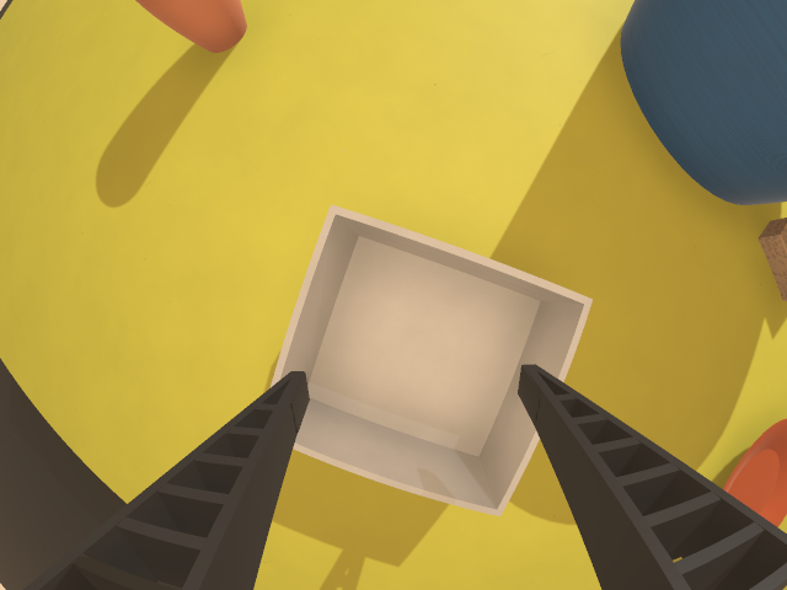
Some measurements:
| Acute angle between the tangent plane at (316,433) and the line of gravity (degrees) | 0 |
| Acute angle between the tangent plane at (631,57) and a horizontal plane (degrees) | 83 |
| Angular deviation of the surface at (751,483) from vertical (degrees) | 90 |
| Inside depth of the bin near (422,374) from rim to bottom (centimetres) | 6.6 |
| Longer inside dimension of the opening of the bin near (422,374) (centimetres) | 12.0 |
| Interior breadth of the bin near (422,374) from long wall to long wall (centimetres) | 10.8 |
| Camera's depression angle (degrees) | 86 |
